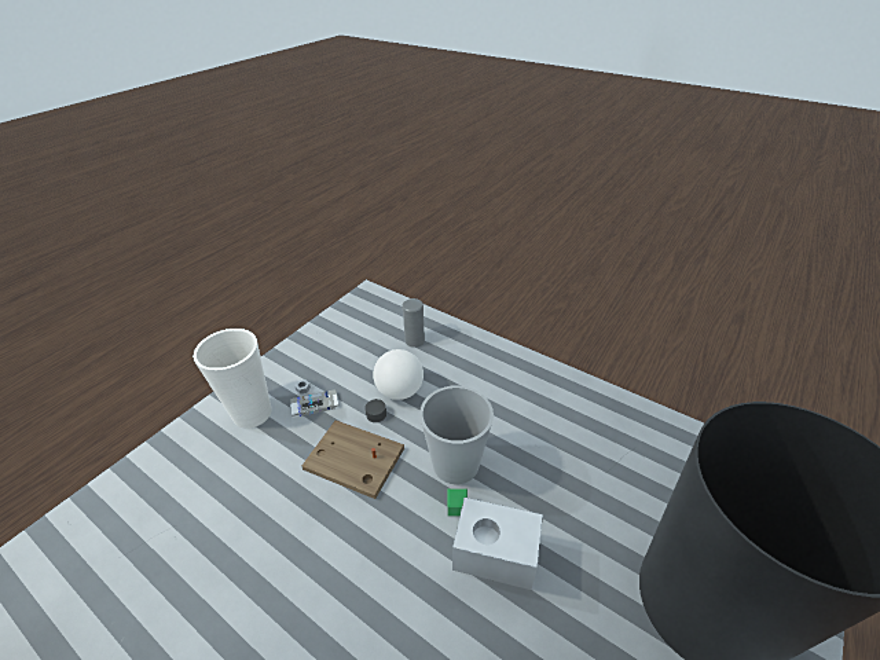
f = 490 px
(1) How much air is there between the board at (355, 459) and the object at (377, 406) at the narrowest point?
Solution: 2 centimeters.
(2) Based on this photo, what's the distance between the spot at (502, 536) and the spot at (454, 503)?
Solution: 7 centimeters.
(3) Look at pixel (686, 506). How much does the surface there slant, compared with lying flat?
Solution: 87°.
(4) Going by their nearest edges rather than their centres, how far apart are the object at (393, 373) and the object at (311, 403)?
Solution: 5 centimeters.
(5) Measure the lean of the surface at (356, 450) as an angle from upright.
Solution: 90°.
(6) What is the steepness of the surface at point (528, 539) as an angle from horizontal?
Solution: 0°.
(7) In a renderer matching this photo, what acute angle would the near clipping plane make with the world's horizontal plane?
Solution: 49°.
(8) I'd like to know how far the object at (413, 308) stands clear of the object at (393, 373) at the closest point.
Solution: 5 centimeters.
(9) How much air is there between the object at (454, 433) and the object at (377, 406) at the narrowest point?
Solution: 8 centimeters.
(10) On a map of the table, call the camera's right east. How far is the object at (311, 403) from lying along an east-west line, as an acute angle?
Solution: 16°.
